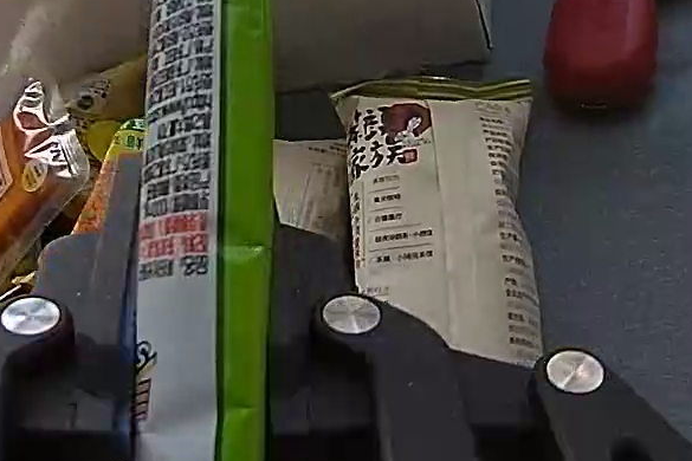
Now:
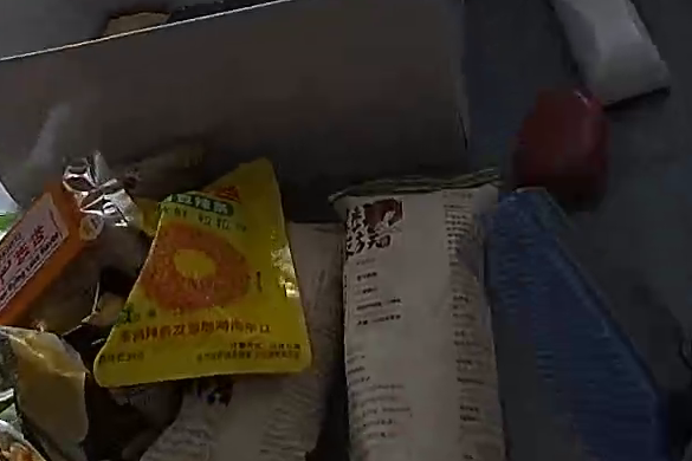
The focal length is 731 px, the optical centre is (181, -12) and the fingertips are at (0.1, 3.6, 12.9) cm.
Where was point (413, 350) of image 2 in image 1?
[451, 297]
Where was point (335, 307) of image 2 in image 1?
[336, 241]
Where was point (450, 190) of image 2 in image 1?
[483, 100]
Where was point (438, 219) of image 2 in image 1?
[474, 134]
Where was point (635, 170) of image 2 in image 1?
out of view
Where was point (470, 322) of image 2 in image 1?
[520, 266]
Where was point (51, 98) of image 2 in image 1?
out of view
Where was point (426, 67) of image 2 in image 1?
out of view
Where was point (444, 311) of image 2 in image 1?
[488, 251]
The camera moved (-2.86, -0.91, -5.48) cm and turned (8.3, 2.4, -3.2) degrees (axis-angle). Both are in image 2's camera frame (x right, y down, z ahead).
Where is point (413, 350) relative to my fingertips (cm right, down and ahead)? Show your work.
In image 1: (451, 297)
Lens distortion: too large to triangulate
Estimated depth ≈ 22.8 cm
Right of the camera ≈ 8.3 cm
Down from the camera ≈ 12.9 cm
From the fingertips = (right, down, depth) − fingertips = (8.3, 12.9, 22.8) − (0.1, 3.6, 12.9) = (8.2, 9.3, 9.9) cm
Between the fingers? no
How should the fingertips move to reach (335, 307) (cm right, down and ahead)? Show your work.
In image 1: (336, 241)
Lens distortion: too large to triangulate
Estimated depth ≈ 27.7 cm
Right of the camera ≈ 6.4 cm
Down from the camera ≈ 13.2 cm
From the fingertips = (right, down, depth) − fingertips = (6.4, 13.2, 27.7) − (0.1, 3.6, 12.9) = (6.3, 9.6, 14.8) cm
Between the fingers? no
